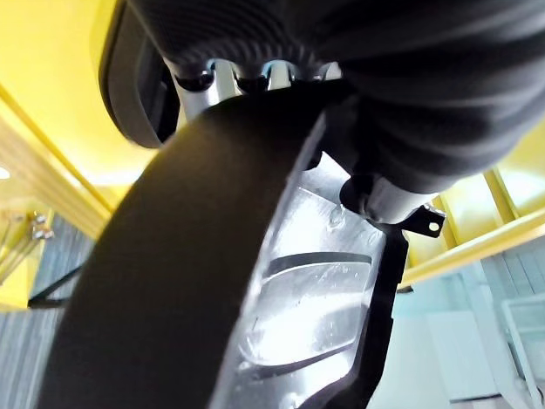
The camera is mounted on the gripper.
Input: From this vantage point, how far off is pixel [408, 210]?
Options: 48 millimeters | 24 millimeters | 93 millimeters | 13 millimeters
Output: 93 millimeters
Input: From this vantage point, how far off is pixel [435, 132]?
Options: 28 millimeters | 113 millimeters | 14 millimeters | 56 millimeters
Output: 56 millimeters
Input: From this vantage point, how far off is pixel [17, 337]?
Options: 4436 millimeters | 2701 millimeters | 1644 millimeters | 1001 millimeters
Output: 1001 millimeters
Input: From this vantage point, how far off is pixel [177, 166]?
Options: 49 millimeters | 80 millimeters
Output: 80 millimeters
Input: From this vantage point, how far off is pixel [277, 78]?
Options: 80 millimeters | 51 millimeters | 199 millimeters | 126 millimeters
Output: 126 millimeters
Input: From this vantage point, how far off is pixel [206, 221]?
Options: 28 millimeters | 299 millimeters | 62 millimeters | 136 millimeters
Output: 62 millimeters
